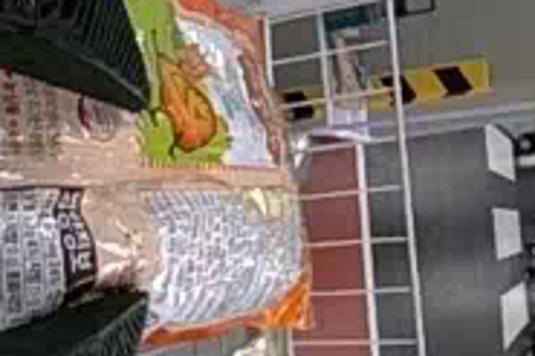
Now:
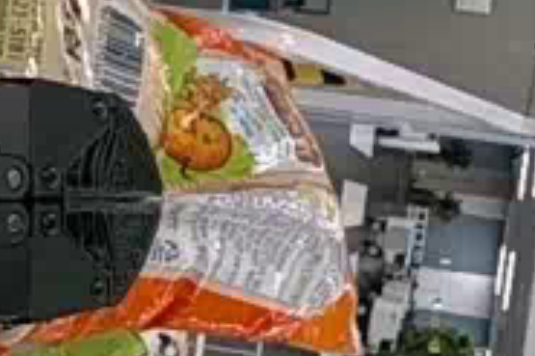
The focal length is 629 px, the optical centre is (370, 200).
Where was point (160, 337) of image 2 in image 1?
out of view
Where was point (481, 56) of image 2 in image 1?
out of view
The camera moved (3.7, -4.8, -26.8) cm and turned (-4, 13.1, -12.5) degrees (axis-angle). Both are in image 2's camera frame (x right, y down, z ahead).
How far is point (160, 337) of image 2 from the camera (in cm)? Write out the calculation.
In image 1: out of view, so can't triangulate
Estimated depth ~ 52.8 cm
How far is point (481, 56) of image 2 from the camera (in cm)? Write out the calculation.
In image 1: out of view, so can't triangulate
Estimated depth ~ 220.3 cm
